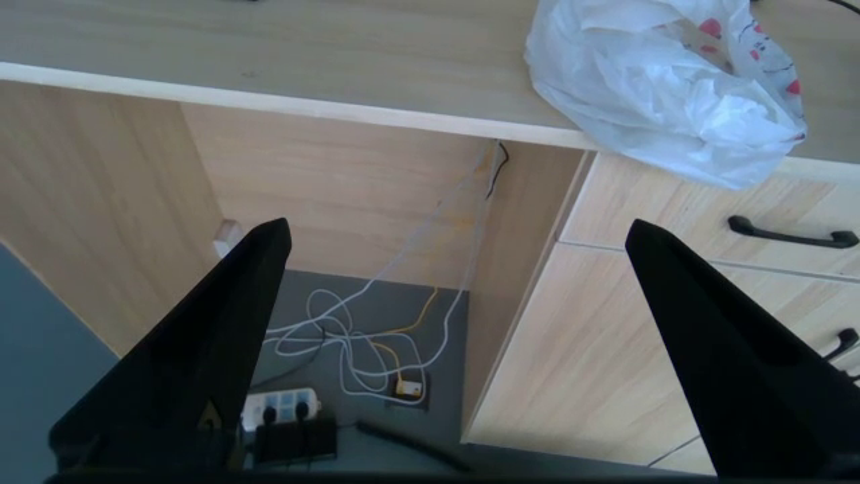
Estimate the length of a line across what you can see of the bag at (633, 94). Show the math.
Actual size ≈ 25.3 cm
Endpoints: (540, 94), (798, 94)
Size in the image = 798 − 540 = 258 px
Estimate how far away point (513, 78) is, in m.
0.452
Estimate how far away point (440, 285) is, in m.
1.383
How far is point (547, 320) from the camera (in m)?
0.628
